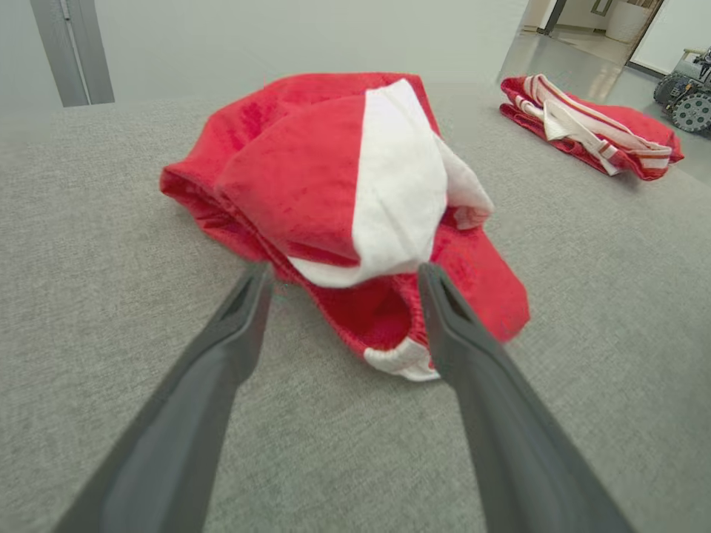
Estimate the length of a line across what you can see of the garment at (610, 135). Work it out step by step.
Actual span: about 19.0 cm
Edges: (502, 82), (669, 165)
Span in pixels = sqrt((669 - 502)^2 + (165 - 82)^2) = 186 px
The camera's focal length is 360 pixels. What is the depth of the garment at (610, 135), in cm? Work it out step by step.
Distance = focal length * actual span / span in pixels = 360 * 19.0 / 186 = 36.8 cm
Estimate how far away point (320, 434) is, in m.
0.132
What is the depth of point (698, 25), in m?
2.543
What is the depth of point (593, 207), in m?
0.292
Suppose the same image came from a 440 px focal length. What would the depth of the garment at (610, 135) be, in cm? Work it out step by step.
Distance = focal length * actual span / span in pixels = 440 * 19.0 / 186 = 44.9 cm
